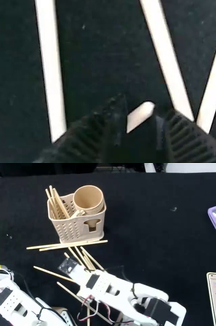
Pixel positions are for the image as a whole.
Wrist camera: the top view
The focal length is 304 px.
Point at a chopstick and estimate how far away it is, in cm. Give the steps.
Location: (141, 114)
Endpoints: (126, 125), (154, 103)
Apparent span = √((154 − 126)² + (125 − 103)²) = 36 px
Actual span ≈ 1.5 cm
Depth = focal length × actual span / apparent span = 304 × 1.5 / 36 = 12.7 cm
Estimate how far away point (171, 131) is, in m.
0.108
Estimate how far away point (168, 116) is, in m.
0.117
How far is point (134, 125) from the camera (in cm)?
12.3
